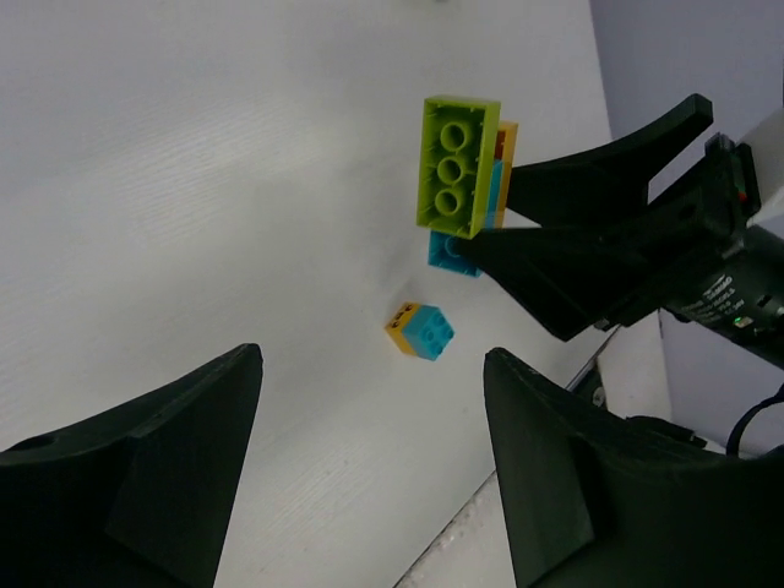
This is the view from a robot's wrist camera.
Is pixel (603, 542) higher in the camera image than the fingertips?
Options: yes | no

no

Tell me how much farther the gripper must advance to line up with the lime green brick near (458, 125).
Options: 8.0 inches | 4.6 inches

4.6 inches

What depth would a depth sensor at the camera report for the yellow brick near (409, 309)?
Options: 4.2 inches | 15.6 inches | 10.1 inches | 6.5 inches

15.6 inches

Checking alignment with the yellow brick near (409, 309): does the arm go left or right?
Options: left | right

right

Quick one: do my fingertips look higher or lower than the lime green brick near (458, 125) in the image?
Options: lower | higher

lower

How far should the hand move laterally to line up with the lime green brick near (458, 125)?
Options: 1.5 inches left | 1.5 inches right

1.5 inches right

